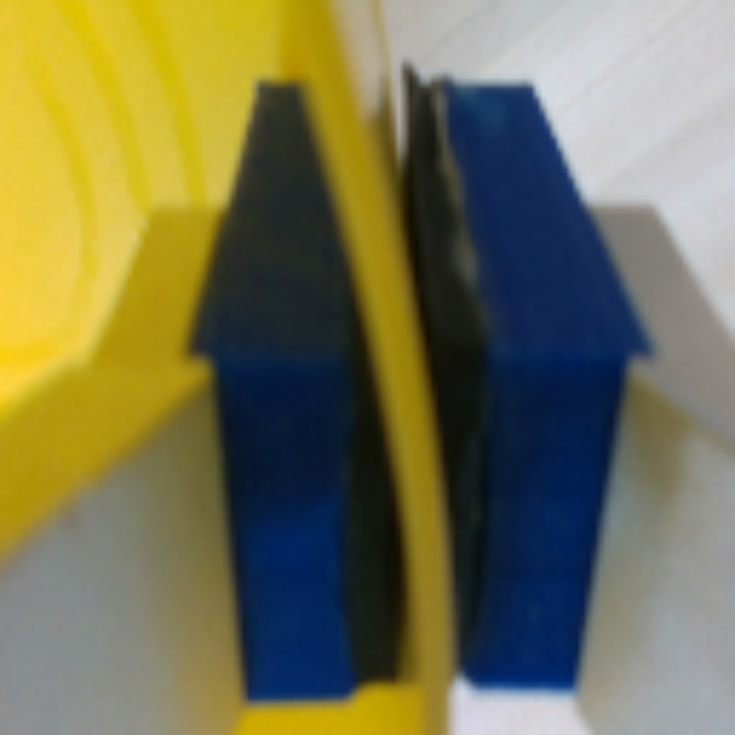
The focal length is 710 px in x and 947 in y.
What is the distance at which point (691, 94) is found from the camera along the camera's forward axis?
0.527ft

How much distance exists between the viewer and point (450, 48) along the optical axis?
0.16 m

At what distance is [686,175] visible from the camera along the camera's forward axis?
0.550 feet

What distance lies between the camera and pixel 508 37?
156mm

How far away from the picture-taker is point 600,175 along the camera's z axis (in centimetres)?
16.8

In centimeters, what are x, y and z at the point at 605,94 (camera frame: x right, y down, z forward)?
(5.3, -4.5, 16.0)

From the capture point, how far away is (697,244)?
17.4 cm

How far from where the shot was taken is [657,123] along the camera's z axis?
163mm

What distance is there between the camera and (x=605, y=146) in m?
0.17

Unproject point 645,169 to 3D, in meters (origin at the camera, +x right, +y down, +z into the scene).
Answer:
(0.065, -0.034, 0.167)

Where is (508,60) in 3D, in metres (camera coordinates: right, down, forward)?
(0.031, -0.051, 0.158)

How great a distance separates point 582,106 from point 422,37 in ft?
0.13

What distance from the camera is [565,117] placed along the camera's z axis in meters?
0.16
